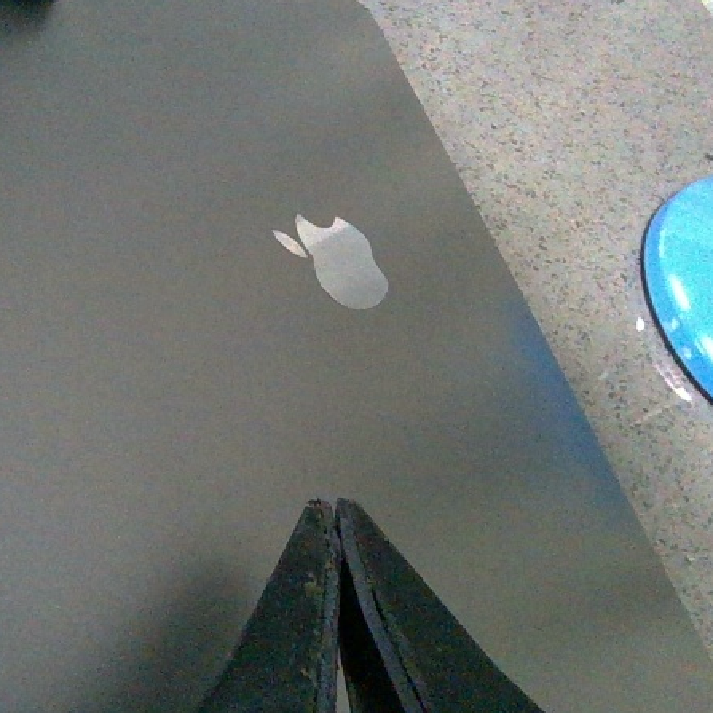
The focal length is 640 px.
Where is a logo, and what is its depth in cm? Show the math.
Location: (338, 249)
Endpoints: (300, 216), (381, 302)
Span in pixels = sqrt((381 - 300)**2 + (302 - 216)**2) = 118 px
True span ~ 4.2 cm
Depth = focal length * true span / span in pixels = 640 * 4.2 / 118 = 22.8 cm
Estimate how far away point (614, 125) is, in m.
0.32
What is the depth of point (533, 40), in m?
0.33
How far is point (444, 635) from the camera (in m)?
0.07
